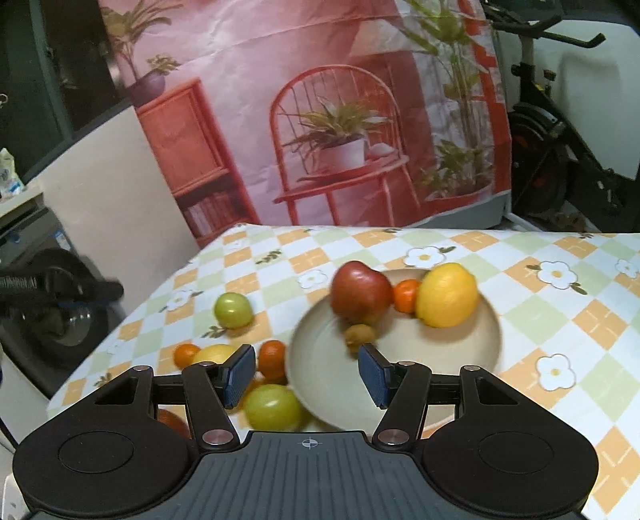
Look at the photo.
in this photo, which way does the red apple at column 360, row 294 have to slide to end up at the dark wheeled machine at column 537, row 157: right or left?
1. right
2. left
1
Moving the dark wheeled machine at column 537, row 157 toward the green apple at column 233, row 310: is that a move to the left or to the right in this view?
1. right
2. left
2
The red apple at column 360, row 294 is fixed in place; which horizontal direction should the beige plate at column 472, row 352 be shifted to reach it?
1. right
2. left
2
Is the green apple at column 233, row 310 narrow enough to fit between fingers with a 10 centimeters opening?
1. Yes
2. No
1
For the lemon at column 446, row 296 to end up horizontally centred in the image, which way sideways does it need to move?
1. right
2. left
2
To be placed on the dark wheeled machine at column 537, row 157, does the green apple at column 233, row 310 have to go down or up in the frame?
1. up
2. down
1
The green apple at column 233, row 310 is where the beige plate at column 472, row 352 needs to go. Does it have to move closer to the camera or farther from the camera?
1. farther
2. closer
1
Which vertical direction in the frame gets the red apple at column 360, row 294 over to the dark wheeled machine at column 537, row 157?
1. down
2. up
2
